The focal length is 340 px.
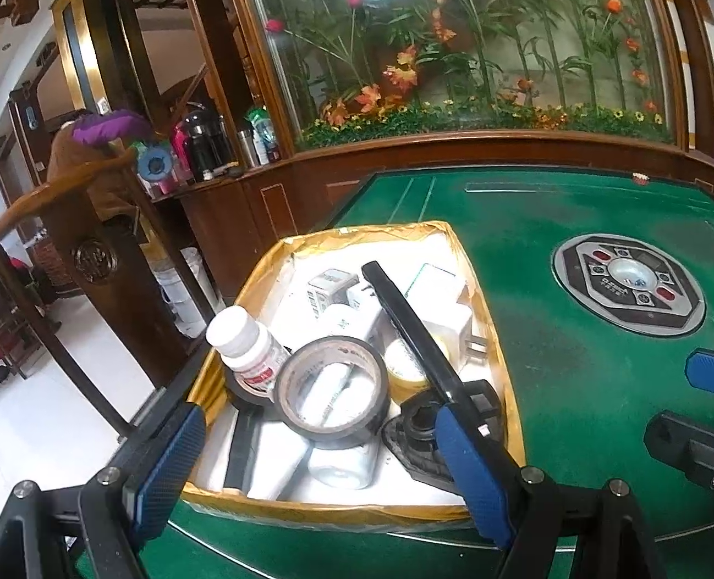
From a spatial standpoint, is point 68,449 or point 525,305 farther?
point 68,449

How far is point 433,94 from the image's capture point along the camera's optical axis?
116.2 centimetres

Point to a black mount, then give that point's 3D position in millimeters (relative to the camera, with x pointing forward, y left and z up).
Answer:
[426,429], at (158, -36, -69)

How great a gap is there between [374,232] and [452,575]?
311 mm

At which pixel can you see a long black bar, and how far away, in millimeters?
[412,335], 187 millimeters

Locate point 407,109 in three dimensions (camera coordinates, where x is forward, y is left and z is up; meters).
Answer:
(1.218, -0.219, 0.723)

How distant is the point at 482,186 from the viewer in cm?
53.9

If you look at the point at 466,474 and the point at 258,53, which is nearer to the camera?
the point at 466,474

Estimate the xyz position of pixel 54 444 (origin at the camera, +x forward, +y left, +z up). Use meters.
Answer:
(1.086, 1.552, -0.794)

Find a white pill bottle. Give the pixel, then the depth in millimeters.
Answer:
(242, 346), 181 millimeters

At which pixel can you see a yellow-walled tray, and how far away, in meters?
(506, 379), 0.167 meters

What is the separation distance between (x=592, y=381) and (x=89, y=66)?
2443 mm

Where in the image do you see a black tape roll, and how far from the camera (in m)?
(333,390), 0.175 m

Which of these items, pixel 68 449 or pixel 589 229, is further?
pixel 68 449

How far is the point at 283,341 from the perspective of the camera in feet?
0.905

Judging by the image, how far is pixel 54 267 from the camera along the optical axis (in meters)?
2.410

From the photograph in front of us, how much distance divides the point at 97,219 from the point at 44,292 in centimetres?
339.6

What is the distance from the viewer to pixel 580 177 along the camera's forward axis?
1.726 ft

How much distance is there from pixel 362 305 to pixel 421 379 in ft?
0.214

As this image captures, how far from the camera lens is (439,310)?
0.687 ft

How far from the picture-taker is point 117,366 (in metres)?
1.521

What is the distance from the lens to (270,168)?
54.13 inches
